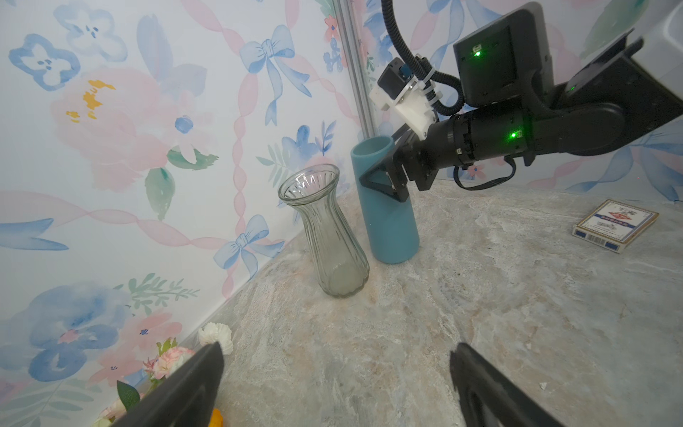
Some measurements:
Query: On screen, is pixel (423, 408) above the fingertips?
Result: no
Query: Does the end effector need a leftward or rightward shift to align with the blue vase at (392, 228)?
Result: right
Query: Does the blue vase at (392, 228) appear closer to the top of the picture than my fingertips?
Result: yes
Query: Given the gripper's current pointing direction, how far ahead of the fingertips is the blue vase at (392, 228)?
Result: approx. 12.2 inches
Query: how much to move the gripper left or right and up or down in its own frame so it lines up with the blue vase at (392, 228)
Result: right: 4.1 inches, then down: 4.6 inches
